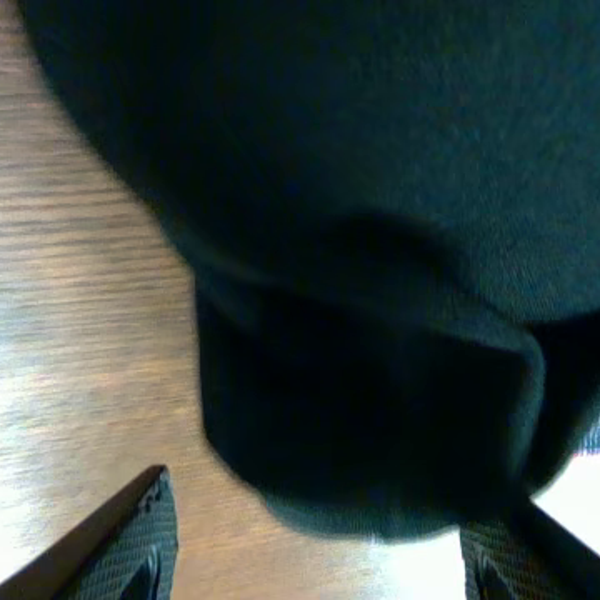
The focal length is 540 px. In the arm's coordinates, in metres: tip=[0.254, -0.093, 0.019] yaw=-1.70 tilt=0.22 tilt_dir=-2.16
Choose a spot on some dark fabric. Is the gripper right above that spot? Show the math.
Dark fabric: pixel (480, 194)
Going straight down, the gripper lands at: (298, 413)
Error right in the picture ≈ 0.038 m
Error up in the picture ≈ 0.041 m
Picture right, in the arm's axes = (cos(yaw), sin(yaw)) = (cos(-1.70), sin(-1.70)) = (-0.129, -0.992)
Picture up, in the arm's axes = (-sin(yaw), cos(yaw)) = (0.992, -0.129)
Move = error right × picture right + error up × picture up = 0.038 × (-0.129, -0.992) + 0.041 × (0.992, -0.129) = (0.036, -0.043) m
Target = tip + move = (0.254, -0.093) + (0.036, -0.043) = (0.290, -0.136) m
Distance to move = √(0.036² + (-0.043)²) = 0.056 m
Lined up (within 0.02 m)? 0.056 ≥ 0.02, so no
